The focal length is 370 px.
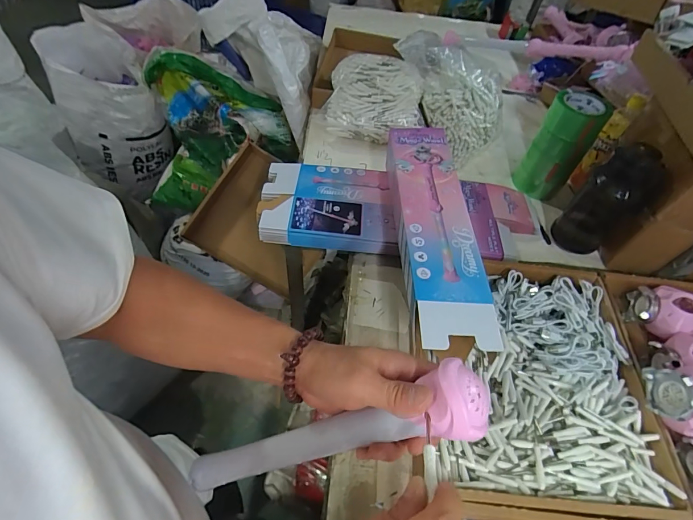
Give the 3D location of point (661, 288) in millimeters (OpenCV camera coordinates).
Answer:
(550, 50, 643)

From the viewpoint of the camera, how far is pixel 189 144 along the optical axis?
1.159 meters

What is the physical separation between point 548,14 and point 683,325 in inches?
49.56

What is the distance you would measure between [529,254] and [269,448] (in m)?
0.666

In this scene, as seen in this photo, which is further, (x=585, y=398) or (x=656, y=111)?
(x=656, y=111)

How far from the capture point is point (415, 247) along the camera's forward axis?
561mm

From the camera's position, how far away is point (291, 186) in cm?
76.4

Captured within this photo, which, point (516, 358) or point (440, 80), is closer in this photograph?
point (516, 358)

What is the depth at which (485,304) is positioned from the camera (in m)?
0.506

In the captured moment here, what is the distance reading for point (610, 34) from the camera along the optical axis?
1079 mm

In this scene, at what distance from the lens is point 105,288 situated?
0.958 feet

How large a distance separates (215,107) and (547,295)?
1.099 m

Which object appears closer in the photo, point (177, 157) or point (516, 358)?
point (516, 358)

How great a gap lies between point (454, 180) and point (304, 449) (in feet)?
1.670

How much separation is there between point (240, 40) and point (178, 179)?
490 millimetres

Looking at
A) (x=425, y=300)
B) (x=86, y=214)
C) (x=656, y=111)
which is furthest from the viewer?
(x=656, y=111)

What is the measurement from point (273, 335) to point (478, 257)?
1.201 ft

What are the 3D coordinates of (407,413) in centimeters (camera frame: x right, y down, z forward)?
(4.2, 10.7, 25.7)

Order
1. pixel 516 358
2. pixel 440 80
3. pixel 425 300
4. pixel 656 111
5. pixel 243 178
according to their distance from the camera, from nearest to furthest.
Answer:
pixel 425 300 < pixel 516 358 < pixel 656 111 < pixel 440 80 < pixel 243 178

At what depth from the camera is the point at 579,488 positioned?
0.491 m

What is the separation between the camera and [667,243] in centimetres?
67.3

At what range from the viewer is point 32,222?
8.92 inches

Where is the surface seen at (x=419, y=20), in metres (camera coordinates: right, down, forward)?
(0.280, -0.915, 1.407)
